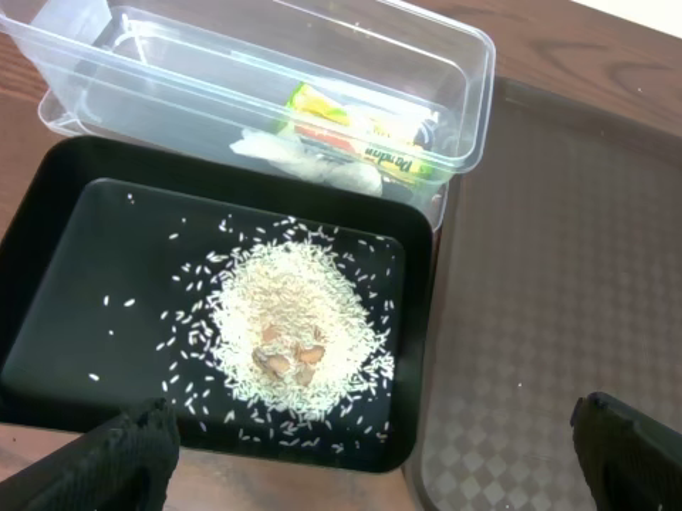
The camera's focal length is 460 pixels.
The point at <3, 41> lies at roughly 40.0 centimeters from the camera.
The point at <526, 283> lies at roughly 37.9 centimeters from the camera.
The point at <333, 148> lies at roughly 32.4 centimeters from the camera.
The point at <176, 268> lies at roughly 33.9 centimeters from the camera.
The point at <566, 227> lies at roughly 40.7 centimeters from the camera.
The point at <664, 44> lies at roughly 53.7 centimeters from the camera.
